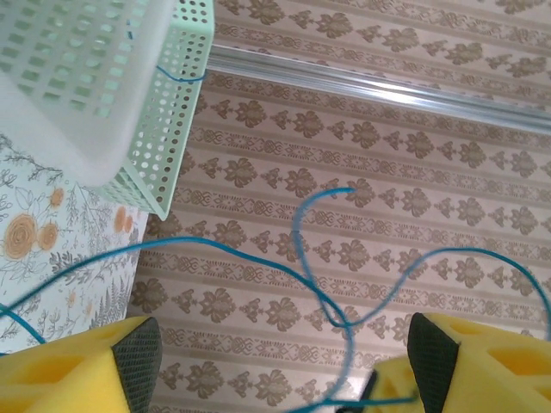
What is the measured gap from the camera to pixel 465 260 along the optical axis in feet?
2.468

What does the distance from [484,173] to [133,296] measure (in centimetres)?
83.2

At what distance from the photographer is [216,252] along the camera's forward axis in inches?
27.20

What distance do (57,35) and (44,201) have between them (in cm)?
16.5

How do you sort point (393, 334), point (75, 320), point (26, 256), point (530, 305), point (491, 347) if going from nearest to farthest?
point (491, 347)
point (26, 256)
point (75, 320)
point (393, 334)
point (530, 305)

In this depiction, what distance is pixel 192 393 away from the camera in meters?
0.632

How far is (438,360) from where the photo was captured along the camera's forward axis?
3.07 inches

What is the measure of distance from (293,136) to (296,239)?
0.770 feet

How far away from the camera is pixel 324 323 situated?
2.261 feet

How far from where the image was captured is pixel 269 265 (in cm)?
69.3

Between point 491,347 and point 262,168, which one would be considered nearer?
point 491,347

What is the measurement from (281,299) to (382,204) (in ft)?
1.015

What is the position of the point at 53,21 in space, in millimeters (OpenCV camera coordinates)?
(-141, -117, 208)

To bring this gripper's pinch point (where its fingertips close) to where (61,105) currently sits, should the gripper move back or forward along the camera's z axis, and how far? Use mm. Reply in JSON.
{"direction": "forward", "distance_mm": 102}

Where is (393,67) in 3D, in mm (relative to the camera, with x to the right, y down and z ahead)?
(254, -309, 739)

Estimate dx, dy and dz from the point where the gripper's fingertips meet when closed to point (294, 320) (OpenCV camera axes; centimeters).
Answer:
(3.2, 19.7, 58.9)

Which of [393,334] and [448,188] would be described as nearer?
[393,334]

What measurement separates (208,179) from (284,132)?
201 mm

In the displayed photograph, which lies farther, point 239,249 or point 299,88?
point 299,88

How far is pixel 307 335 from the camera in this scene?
2.232ft

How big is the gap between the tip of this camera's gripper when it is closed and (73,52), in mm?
216

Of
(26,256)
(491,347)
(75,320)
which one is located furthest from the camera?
(75,320)

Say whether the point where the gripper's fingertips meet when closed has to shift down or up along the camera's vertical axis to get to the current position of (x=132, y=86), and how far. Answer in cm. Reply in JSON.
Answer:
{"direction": "up", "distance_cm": 11.2}

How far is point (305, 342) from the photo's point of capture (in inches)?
26.66

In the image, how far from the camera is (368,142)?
78.1 centimetres

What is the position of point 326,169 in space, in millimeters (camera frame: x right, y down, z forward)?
(108, -84, 756)

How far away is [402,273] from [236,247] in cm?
36.5
